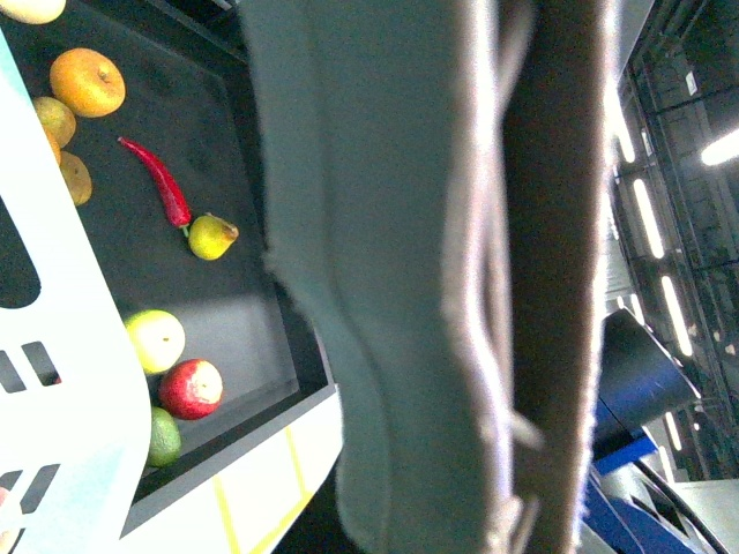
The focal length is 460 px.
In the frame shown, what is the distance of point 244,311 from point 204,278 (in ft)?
0.336

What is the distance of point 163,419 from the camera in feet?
1.821

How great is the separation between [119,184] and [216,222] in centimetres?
15.0

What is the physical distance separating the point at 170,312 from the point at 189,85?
1.420ft

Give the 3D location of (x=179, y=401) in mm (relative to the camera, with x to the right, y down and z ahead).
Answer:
(-244, 153, 590)

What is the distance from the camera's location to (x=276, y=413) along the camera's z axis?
0.773 m

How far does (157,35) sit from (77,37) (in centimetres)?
15.2

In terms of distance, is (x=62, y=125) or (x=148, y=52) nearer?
(x=62, y=125)

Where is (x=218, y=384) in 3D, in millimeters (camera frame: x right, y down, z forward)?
(-205, 140, 629)

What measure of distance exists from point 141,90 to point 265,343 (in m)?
0.461

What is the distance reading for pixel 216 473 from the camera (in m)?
0.600

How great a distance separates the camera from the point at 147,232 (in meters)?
0.654

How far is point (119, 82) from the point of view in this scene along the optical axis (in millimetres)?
596

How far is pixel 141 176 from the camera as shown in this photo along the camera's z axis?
2.200 feet

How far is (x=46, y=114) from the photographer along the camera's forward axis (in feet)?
1.692

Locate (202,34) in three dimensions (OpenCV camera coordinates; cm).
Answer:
(-28.8, -43.0, 79.2)

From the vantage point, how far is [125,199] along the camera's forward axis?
0.632 m

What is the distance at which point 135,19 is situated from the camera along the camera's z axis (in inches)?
27.85

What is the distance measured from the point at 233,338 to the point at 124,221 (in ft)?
0.837
